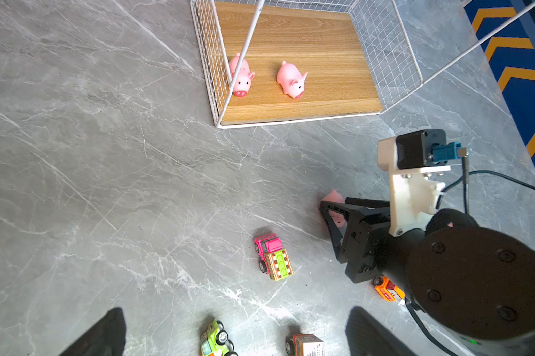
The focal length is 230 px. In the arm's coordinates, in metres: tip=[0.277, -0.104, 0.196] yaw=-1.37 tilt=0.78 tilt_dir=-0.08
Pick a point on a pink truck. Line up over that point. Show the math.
Pink truck: pixel (274, 258)
Where the gripper would land: (194, 282)
Gap right in the image ≈ 0.088 m
Gap up in the image ≈ 0.024 m
Image right, in the arm's axes = (cos(yaw), sin(yaw)) = (cos(-1.37), sin(-1.37)) = (0.199, -0.980)
Image up, in the arm's axes = (-sin(yaw), cos(yaw)) = (0.980, 0.199)
Move = gap right · image right + gap up · image up = 0.088 · (0.199, -0.980) + 0.024 · (0.980, 0.199) = (0.041, -0.081) m
Goal = tip + move = (0.277, -0.104) + (0.041, -0.081) = (0.318, -0.185) m
Distance to move = √(0.041² + (-0.081)²) = 0.091 m
Already lined up (within 0.02 m)? 0.091 ≥ 0.02, so no
